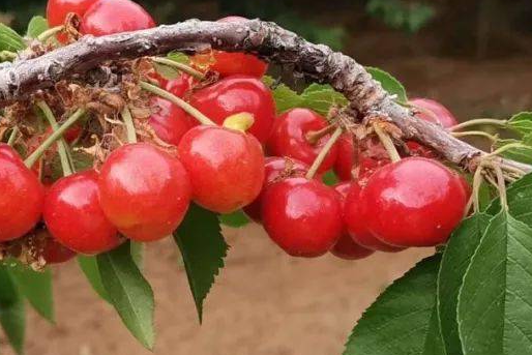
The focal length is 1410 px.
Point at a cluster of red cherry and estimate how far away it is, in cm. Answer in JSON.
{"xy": [195, 165], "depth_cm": 30.8}
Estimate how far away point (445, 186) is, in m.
0.310
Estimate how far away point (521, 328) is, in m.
0.305
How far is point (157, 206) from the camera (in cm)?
30.0
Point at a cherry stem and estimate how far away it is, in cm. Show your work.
Position in the image: (176, 102)
Edge pixels: (142, 81), (213, 124)
Span in the image = √((213 − 142)² + (124 − 81)²) = 83 px
Real span ≈ 1.9 cm
Depth = focal length × real span / span in the image = 1410 × 1.9 / 83 = 32.3 cm
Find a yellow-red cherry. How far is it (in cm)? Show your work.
Position in the image: (413, 202)
Edge pixels: (364, 207), (468, 195)
Span in the image = √((468 − 364)² + (207 − 195)²) = 105 px
Real span ≈ 2.3 cm
Depth = focal length × real span / span in the image = 1410 × 2.3 / 105 = 30.9 cm
